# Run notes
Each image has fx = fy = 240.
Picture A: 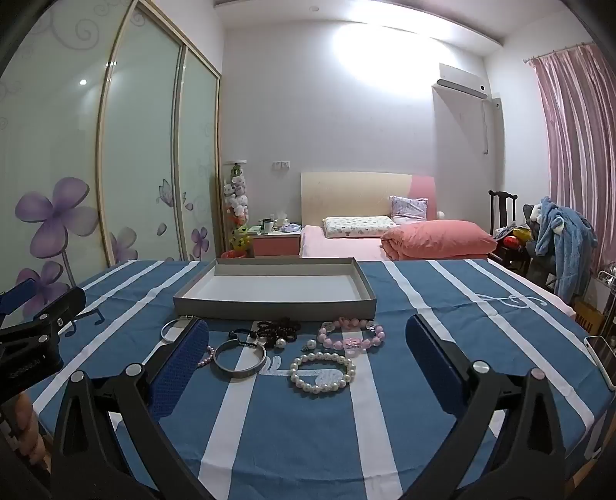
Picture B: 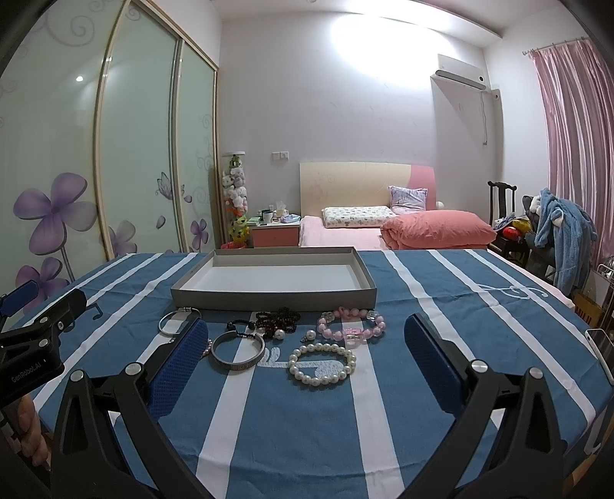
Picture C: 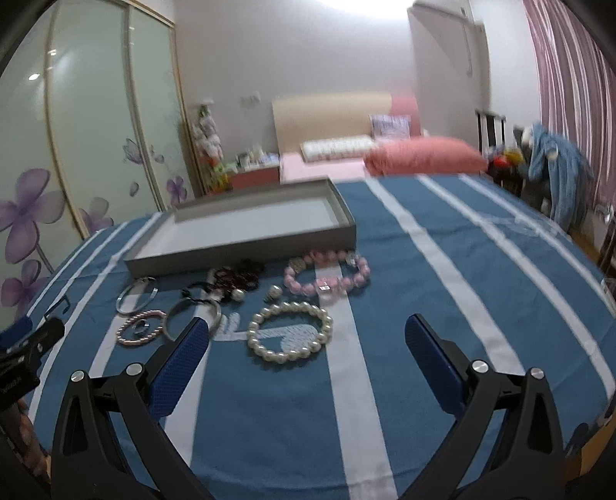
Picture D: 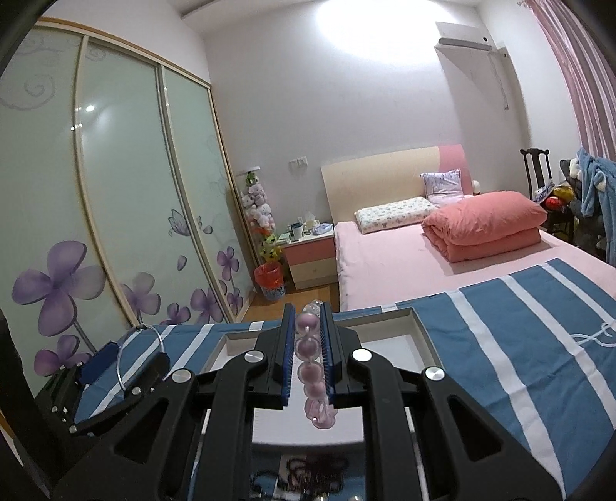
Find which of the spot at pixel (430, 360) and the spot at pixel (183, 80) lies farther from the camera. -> The spot at pixel (183, 80).
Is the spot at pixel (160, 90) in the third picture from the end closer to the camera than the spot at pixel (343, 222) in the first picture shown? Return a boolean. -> True
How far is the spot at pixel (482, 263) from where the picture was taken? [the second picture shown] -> 0.48 m.
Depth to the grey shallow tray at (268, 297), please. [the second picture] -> 0.34 m.
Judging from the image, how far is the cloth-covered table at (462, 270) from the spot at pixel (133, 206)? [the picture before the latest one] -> 1.65 m.
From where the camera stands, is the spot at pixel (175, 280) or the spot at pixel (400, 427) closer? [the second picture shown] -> The spot at pixel (400, 427).
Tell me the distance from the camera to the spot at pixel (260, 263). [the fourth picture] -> 2.42 m.
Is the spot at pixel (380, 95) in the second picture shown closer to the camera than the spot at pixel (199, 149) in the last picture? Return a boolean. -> False
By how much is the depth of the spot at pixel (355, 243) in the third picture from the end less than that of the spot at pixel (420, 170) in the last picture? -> 0.35 m.
